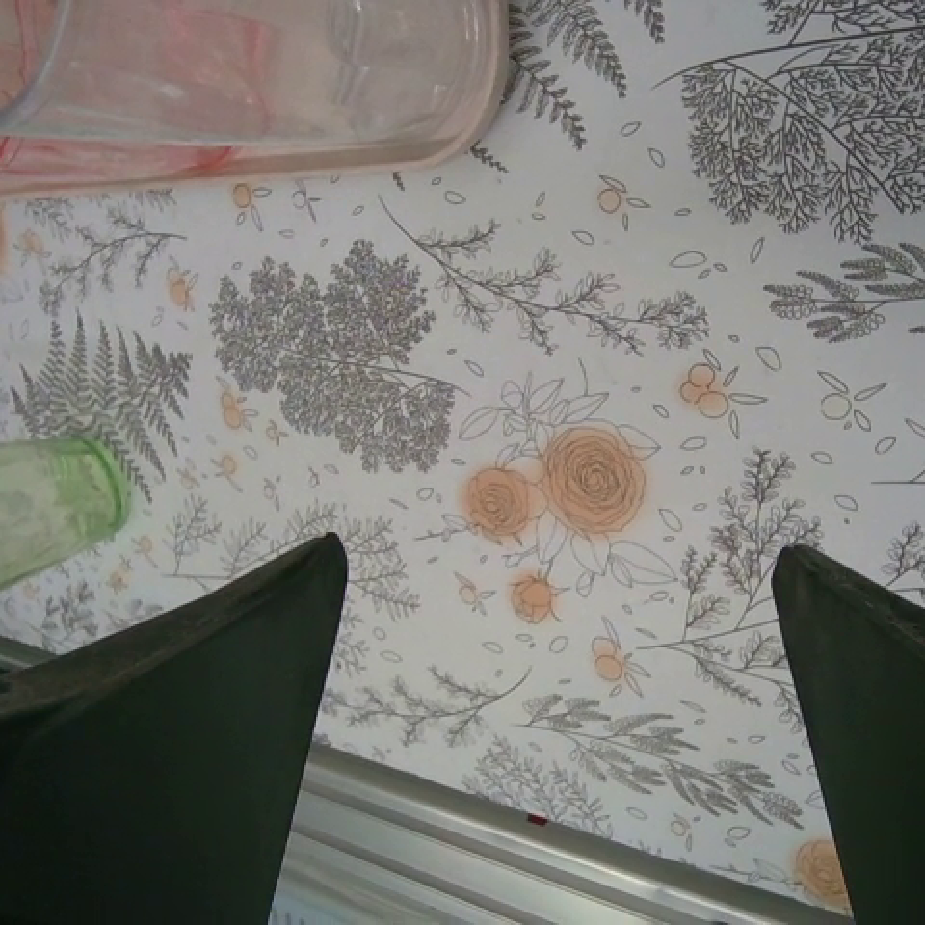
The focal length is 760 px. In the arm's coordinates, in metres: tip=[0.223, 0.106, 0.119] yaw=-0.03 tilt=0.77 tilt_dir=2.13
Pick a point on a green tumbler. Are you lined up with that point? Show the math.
Green tumbler: at (24, 517)
Going straight down, the gripper lands at: (721, 447)
Error right in the picture ~ -0.306 m
Error up in the picture ~ -0.056 m
Picture right, in the arm's axes = (cos(yaw), sin(yaw)) = (cos(-0.03), sin(-0.03)) = (1.000, -0.030)
Picture up, in the arm's axes = (-sin(yaw), cos(yaw)) = (0.030, 1.000)
Move = error right * picture right + error up * picture up = -0.306 * (1.000, -0.030) + (-0.056) * (0.030, 1.000) = (-0.308, -0.047) m
Target = tip + move = (0.223, 0.106) + (-0.308, -0.047) = (-0.085, 0.059) m
Length of the move = sqrt((-0.308)**2 + (-0.047)**2) = 0.312 m
Lined up (within 0.02 m)? 0.312 >= 0.02, so no
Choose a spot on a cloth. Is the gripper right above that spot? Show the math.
Cloth: at (559, 559)
Going straight down, the gripper lands at: (721, 447)
Error right in the picture ~ -0.059 m
Error up in the picture ~ -0.049 m
Picture right, in the arm's axes = (cos(yaw), sin(yaw)) = (cos(-0.03), sin(-0.03)) = (1.000, -0.030)
Picture up, in the arm's axes = (-sin(yaw), cos(yaw)) = (0.030, 1.000)
Move = error right * picture right + error up * picture up = -0.059 * (1.000, -0.030) + (-0.049) * (0.030, 1.000) = (-0.060, -0.047) m
Target = tip + move = (0.223, 0.106) + (-0.060, -0.047) = (0.163, 0.059) m
Length of the move = sqrt((-0.060)**2 + (-0.047)**2) = 0.076 m
Lined up (within 0.02 m)? 0.076 >= 0.02, so no
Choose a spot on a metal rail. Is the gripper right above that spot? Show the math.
Metal rail: at (525, 829)
Going straight down, the gripper lands at: (721, 447)
Error right in the picture ~ -0.077 m
Error up in the picture ~ -0.176 m
Picture right, in the arm's axes = (cos(yaw), sin(yaw)) = (cos(-0.03), sin(-0.03)) = (1.000, -0.030)
Picture up, in the arm's axes = (-sin(yaw), cos(yaw)) = (0.030, 1.000)
Move = error right * picture right + error up * picture up = -0.077 * (1.000, -0.030) + (-0.176) * (0.030, 1.000) = (-0.082, -0.174) m
Target = tip + move = (0.223, 0.106) + (-0.082, -0.174) = (0.141, -0.068) m
Length of the move = sqrt((-0.082)**2 + (-0.174)**2) = 0.192 m
Lined up (within 0.02 m)? 0.192 >= 0.02, so no
